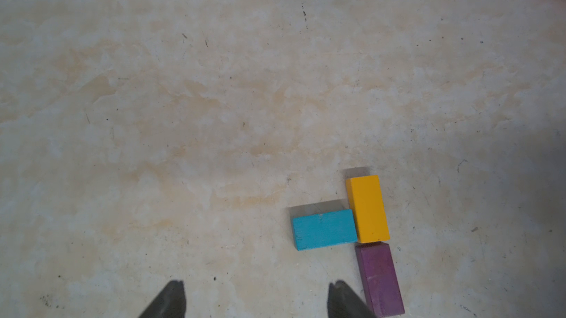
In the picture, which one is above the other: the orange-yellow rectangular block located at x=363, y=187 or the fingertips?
the orange-yellow rectangular block located at x=363, y=187
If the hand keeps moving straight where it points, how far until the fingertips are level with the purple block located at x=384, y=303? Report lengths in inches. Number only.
2.8
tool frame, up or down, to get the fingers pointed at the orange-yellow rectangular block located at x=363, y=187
down
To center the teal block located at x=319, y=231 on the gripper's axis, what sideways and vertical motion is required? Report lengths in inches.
right 2.7, then down 3.0
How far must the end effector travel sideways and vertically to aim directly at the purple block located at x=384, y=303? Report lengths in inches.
right 4.9, then down 4.8
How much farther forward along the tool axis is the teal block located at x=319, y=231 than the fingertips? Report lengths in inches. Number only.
4.2
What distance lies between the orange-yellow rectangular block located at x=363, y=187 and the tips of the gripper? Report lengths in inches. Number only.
7.1
